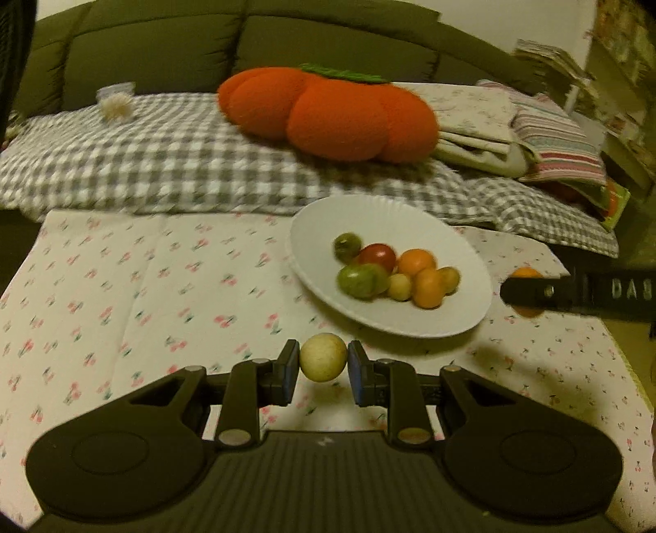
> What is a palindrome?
A palindrome is a word or phrase that reads the same forwards and backwards, such as "level".
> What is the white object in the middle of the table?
Plate
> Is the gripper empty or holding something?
The gripper is holding a small, round, pale yellow object.
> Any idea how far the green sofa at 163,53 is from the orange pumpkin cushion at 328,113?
It comes to 65.5 cm.
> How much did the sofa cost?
I can't tell the sofa's price from the photo.
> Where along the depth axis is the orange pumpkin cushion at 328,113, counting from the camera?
Around 32.9 cm.
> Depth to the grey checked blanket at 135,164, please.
I'd estimate 31.5 cm.
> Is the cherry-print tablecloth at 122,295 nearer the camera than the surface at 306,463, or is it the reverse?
The surface at 306,463 is closer to the camera.
